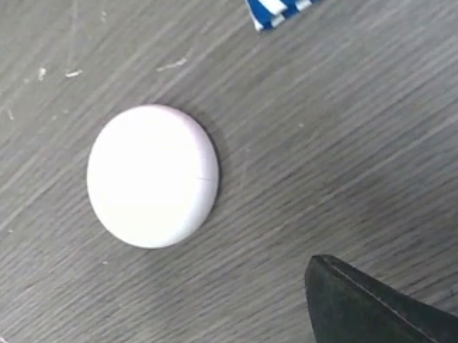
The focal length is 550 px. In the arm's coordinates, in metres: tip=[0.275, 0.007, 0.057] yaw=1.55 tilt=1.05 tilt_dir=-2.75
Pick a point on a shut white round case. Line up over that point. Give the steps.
Shut white round case: at (152, 176)
Spot straight below the gripper: (227, 257)
Gap right in the picture ≈ -0.020 m
Gap up in the picture ≈ 0.028 m
Picture right, in the arm's axes = (cos(yaw), sin(yaw)) = (cos(1.55), sin(1.55)) = (0.021, 1.000)
Picture up, in the arm's axes = (-sin(yaw), cos(yaw)) = (-1.000, 0.021)
Move = gap right × picture right + gap up × picture up = -0.020 × (0.021, 1.000) + 0.028 × (-1.000, 0.021) = (-0.028, -0.019) m
Goal = tip + move = (0.275, 0.007) + (-0.028, -0.019) = (0.247, -0.012) m
Distance to move = √((-0.028)² + (-0.019)²) = 0.034 m
Already lined up (within 0.02 m)? 0.034 ≥ 0.02, so no
